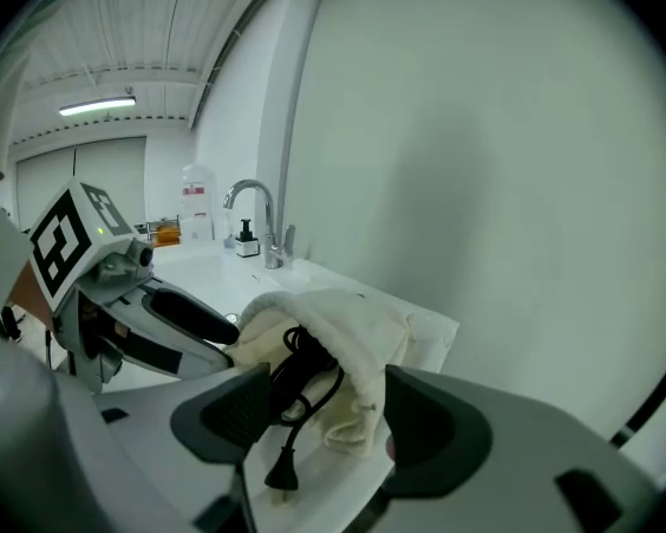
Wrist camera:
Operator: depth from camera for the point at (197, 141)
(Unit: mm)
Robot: The point at (197, 141) sits about 2066 mm away.
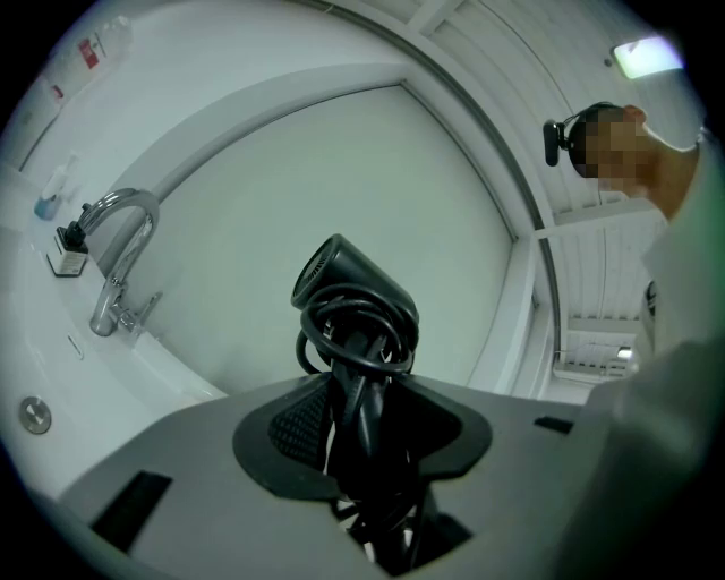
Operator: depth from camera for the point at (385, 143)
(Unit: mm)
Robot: The point at (385, 143) sits about 642 mm away.
